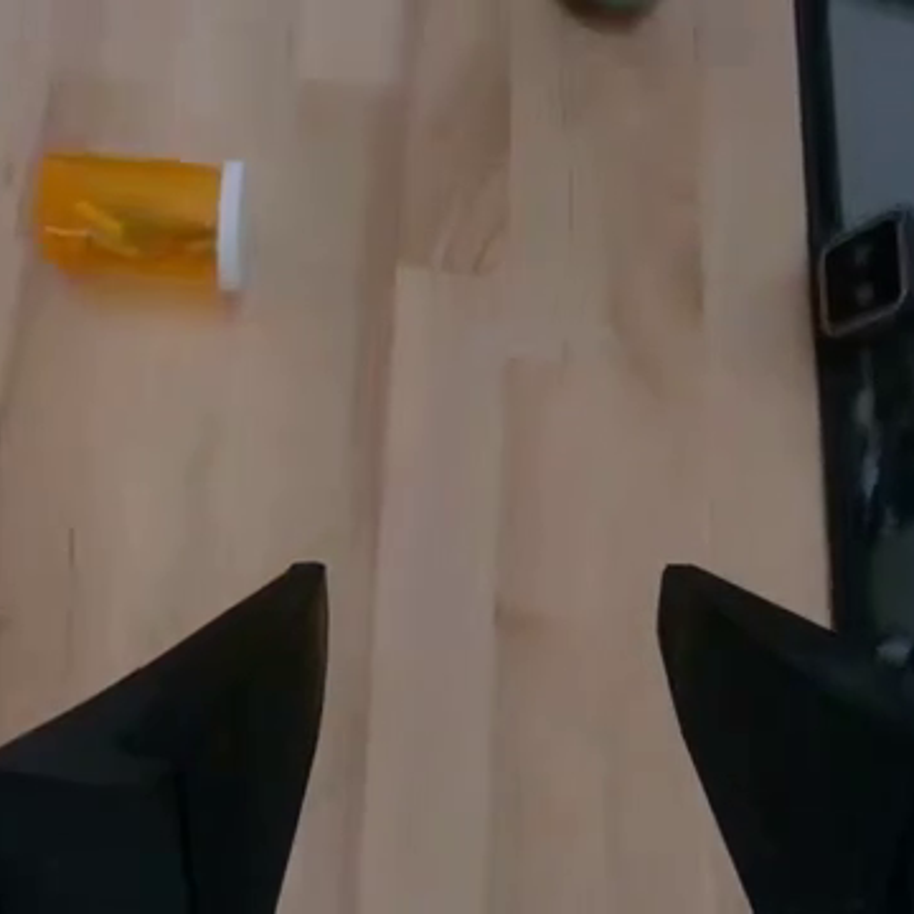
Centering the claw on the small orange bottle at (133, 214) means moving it 11 centimeters to the left and 4 centimeters up.
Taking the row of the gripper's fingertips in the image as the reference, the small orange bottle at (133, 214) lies above it.
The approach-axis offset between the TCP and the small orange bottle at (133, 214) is 19 centimeters.
